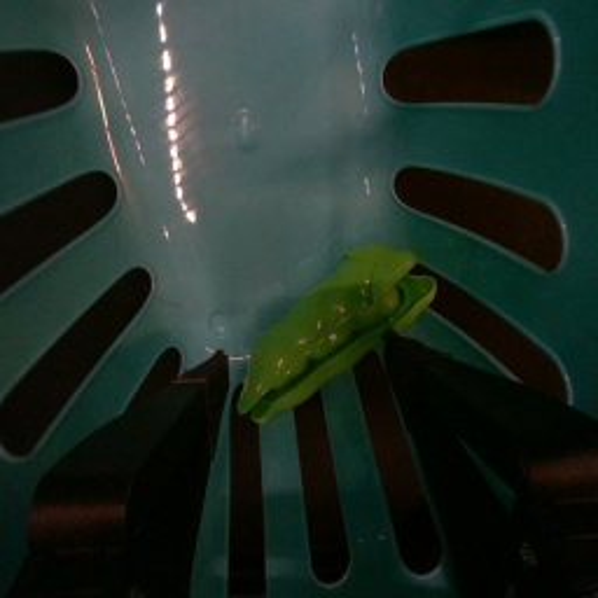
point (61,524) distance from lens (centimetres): 6.8
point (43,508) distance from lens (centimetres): 6.9
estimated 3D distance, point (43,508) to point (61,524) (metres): 0.004
